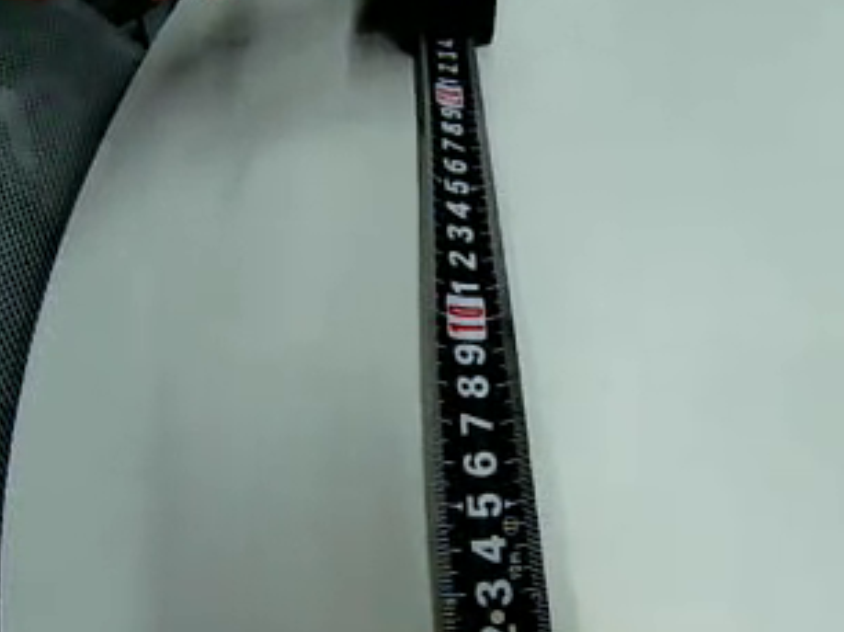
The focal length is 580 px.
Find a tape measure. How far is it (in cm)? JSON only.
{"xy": [489, 580], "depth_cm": 11.5}
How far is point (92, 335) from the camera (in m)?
0.175
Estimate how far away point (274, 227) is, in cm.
18.4
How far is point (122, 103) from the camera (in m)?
0.239
